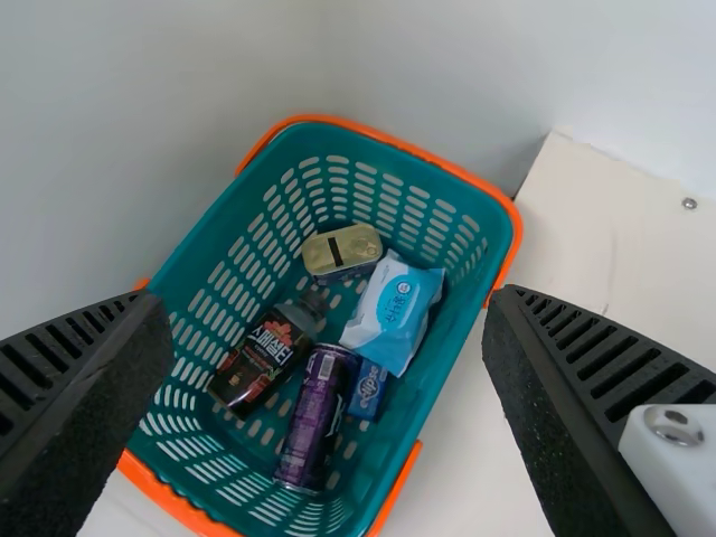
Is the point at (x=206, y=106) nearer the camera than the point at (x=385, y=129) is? Yes
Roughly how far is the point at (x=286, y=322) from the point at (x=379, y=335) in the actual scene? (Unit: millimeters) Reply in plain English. In the real scene, the point at (x=286, y=322) and the point at (x=379, y=335) are separated by 109 mm, point to point.
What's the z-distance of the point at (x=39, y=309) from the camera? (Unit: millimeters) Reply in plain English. Judging by eye, the point at (x=39, y=309) is 414 mm from the camera.
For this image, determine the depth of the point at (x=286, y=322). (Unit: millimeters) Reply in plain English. Relative to the camera, the point at (x=286, y=322) sits at a depth of 501 mm.
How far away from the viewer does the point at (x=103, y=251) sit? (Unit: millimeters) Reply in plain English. Along the camera's viewing axis, the point at (x=103, y=251) is 441 mm out.
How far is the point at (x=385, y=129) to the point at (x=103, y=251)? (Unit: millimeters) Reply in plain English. The distance from the point at (x=385, y=129) to the point at (x=103, y=251) is 426 mm.
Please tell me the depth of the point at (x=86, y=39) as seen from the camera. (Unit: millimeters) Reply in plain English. The camera sees the point at (x=86, y=39) at a depth of 332 mm.
